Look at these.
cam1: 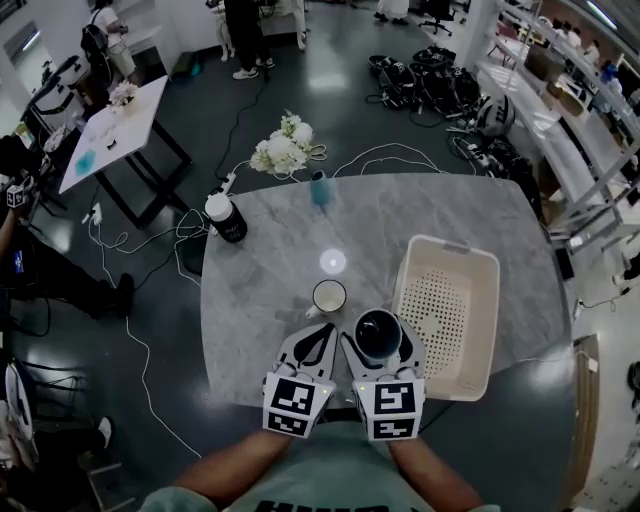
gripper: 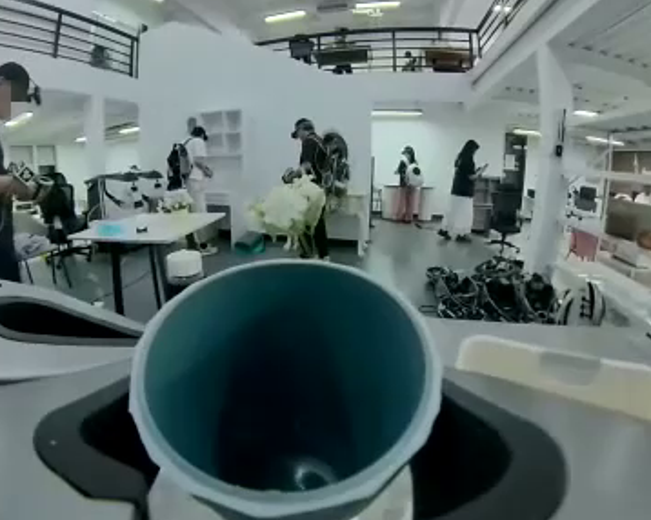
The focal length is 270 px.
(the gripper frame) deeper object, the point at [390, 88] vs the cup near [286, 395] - The point at [390, 88].
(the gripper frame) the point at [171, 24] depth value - 3.0 m.
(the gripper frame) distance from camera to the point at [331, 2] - 4.0 m.
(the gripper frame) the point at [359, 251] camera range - 3.3 m.
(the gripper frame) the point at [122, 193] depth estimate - 3.0 m.
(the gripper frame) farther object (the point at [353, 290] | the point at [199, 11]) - The point at [199, 11].
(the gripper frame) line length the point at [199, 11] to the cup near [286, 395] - 6.7 m.
